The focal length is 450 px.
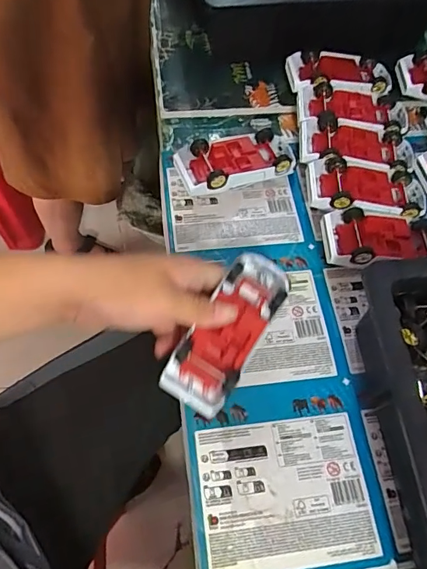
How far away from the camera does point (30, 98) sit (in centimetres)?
57.8

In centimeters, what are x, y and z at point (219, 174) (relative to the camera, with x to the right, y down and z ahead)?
(0.6, -11.1, 45.1)

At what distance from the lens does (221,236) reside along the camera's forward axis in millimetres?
467

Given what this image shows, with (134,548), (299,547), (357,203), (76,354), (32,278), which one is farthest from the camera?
(134,548)

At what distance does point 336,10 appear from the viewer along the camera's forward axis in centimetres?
53.0

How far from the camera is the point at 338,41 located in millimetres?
574

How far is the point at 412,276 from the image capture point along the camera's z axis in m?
0.35

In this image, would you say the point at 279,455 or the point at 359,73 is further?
the point at 359,73

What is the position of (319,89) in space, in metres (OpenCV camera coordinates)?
(0.126, -0.230, 0.532)

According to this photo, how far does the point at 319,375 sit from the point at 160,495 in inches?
28.43

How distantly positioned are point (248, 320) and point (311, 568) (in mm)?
192

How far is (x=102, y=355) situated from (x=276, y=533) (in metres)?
0.28

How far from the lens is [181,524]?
38.50 inches

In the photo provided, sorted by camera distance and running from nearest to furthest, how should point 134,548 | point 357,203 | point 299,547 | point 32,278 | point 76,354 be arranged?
point 32,278
point 299,547
point 357,203
point 76,354
point 134,548

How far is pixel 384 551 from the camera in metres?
0.35

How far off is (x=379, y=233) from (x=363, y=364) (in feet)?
0.42

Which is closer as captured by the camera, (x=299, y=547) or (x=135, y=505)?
(x=299, y=547)

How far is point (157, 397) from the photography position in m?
0.59

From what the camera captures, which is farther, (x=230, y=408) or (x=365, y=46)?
(x=365, y=46)

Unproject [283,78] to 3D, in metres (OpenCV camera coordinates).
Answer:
(0.088, -0.261, 0.571)

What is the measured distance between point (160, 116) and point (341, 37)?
0.25 meters

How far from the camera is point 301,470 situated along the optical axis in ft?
1.21

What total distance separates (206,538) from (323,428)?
0.13 meters
